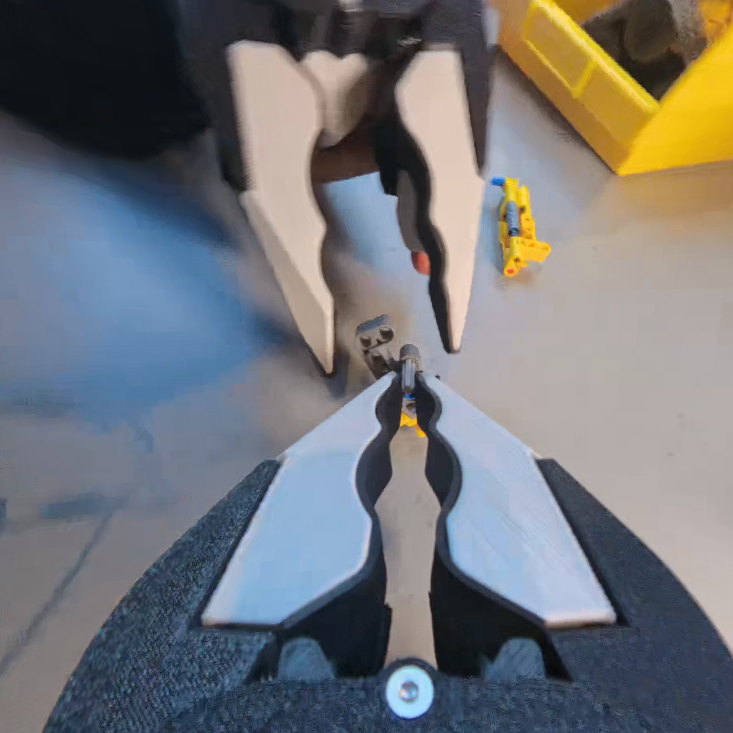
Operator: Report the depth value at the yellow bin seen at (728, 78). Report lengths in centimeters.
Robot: 26.9 centimeters.
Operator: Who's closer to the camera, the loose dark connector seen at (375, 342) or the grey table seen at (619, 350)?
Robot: The loose dark connector.
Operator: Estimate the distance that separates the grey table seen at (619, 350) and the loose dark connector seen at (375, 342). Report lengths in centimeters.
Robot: 15.6 centimeters.
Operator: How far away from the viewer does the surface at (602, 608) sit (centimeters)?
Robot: 5.7 centimeters.
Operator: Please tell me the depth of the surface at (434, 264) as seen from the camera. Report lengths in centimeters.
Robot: 16.9 centimeters.
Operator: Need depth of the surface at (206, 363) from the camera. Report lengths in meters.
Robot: 0.195 meters.
